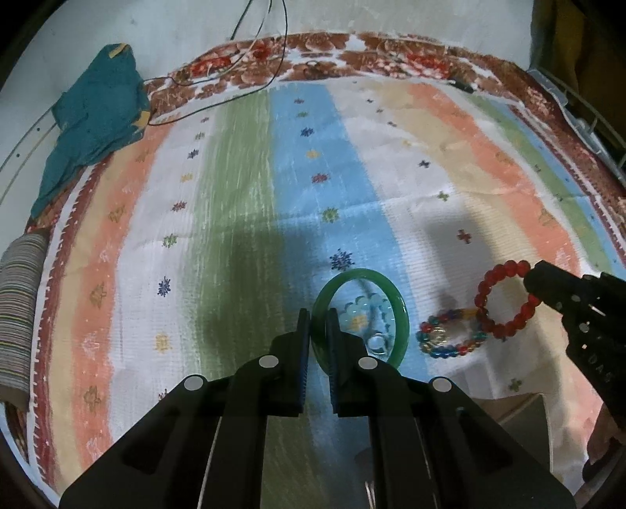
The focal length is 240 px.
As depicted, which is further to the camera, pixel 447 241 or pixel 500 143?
pixel 500 143

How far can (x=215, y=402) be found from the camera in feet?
0.194

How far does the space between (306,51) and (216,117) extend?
416 millimetres

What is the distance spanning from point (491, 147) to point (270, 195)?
1.326 ft

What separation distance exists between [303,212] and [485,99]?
0.682 metres

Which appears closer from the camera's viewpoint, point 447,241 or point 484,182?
point 447,241

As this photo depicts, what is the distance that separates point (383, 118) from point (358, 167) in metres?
0.153

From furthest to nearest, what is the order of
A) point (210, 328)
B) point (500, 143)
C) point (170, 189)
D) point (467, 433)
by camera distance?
1. point (500, 143)
2. point (170, 189)
3. point (210, 328)
4. point (467, 433)

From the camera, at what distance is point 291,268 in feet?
0.753

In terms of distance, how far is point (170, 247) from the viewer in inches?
9.53

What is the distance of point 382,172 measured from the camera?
0.934ft

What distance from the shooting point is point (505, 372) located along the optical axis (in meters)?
0.160

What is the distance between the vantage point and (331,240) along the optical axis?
0.792 ft

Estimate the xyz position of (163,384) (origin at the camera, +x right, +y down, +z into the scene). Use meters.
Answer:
(-0.143, 0.117, 0.168)

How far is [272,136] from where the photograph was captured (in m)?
0.338

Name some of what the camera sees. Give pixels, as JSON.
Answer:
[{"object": "smooth green glass-like bangle", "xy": [403, 313]}, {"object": "crumpled teal garment", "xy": [94, 117]}, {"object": "multicoloured bead bracelet", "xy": [441, 334]}]

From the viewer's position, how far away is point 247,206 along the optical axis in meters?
0.269

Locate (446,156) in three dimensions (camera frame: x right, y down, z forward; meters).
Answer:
(0.197, -0.156, 0.304)
